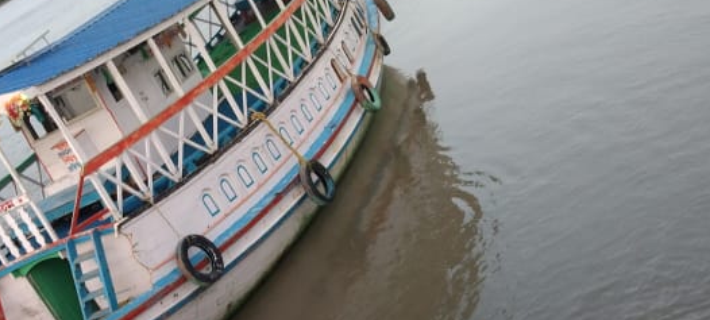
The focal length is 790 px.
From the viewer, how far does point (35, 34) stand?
4948 cm

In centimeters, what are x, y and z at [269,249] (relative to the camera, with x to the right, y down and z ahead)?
(-129, 133, 1179)

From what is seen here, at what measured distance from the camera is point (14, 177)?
1008 cm

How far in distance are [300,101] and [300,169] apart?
1642mm

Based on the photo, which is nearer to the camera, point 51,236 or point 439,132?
point 51,236

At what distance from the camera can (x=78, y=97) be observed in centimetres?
1179

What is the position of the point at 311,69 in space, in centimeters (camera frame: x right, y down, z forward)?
(-82, -165, 1452)

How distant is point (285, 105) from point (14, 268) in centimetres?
533

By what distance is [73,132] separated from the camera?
11598mm

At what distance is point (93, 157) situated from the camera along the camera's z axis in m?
10.7

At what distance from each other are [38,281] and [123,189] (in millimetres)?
1686

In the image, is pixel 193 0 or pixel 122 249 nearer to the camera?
pixel 122 249

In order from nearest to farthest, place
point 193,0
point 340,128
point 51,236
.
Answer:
point 51,236 < point 193,0 < point 340,128

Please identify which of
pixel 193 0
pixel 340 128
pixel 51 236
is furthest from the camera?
pixel 340 128

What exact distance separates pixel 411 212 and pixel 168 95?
14.5ft

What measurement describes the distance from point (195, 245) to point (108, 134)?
247cm

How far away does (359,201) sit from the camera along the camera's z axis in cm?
1387

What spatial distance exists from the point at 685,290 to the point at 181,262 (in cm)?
589

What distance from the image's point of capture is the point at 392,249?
1201 centimetres

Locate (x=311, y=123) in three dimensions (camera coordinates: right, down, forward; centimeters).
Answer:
(-79, -64, 1393)

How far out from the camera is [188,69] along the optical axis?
13666 millimetres

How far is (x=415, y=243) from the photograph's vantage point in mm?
11940

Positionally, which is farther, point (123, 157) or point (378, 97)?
point (378, 97)
